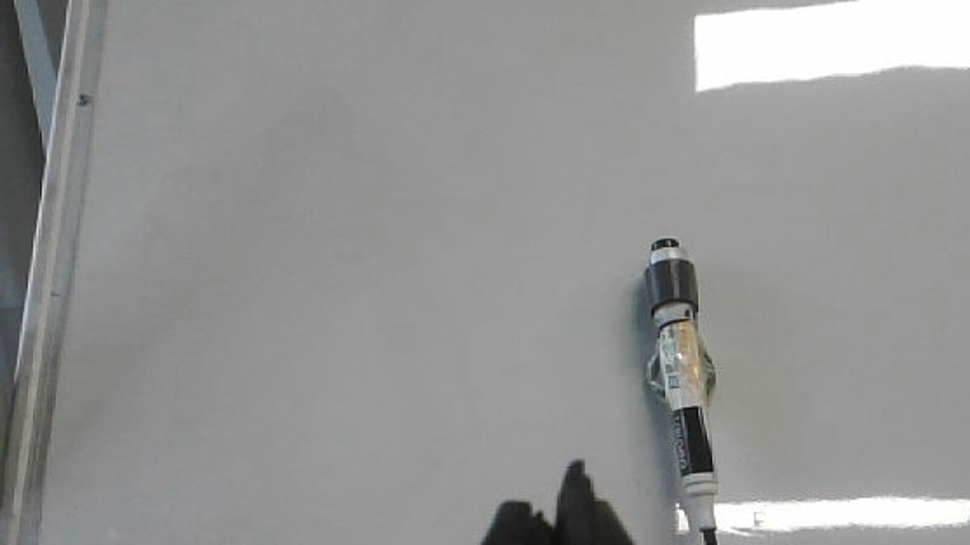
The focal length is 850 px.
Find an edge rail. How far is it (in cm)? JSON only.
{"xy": [51, 284], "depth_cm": 41.5}
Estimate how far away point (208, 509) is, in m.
0.388
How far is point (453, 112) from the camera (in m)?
0.430
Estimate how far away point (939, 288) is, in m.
0.392
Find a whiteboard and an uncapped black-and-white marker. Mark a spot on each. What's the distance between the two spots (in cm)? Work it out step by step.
Whiteboard: pixel (316, 302), depth ≈ 41.0 cm
Uncapped black-and-white marker: pixel (683, 389), depth ≈ 36.3 cm
Gap in the image plane ≈ 17.4 cm
Depth gap = 41.0 − 36.3 = 4.7 cm
Total distance = √(gap in the image plane² + depth gap²) = √(17.4² + 4.7²) = 18.0 cm
